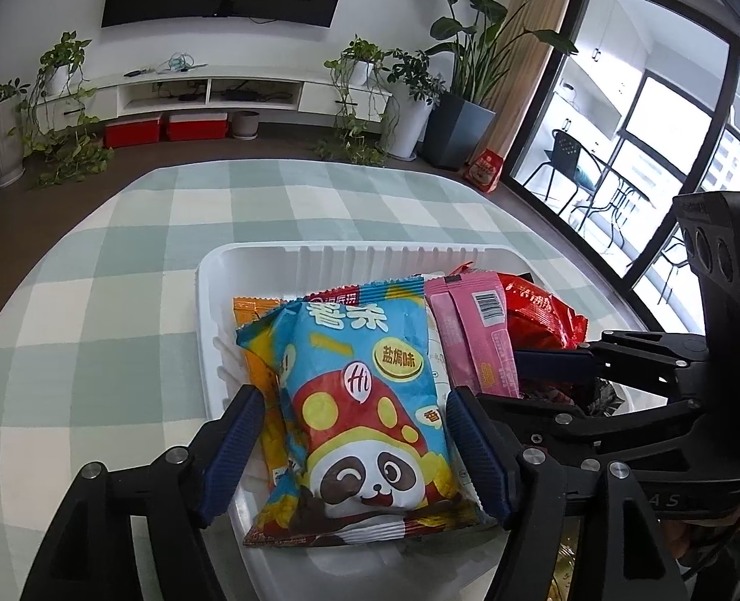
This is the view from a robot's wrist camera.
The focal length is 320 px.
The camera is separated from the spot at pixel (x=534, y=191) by 2.52 meters.
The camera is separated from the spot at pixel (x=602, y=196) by 2.60 meters.
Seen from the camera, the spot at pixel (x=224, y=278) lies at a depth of 0.17 meters.
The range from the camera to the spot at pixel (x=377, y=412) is 0.10 meters.
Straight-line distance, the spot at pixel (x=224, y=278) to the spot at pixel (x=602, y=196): 3.68 meters.
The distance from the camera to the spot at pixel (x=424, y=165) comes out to 2.05 meters.
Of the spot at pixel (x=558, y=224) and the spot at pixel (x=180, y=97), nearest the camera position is the spot at pixel (x=180, y=97).
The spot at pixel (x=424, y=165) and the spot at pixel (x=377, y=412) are 2.21 meters apart.
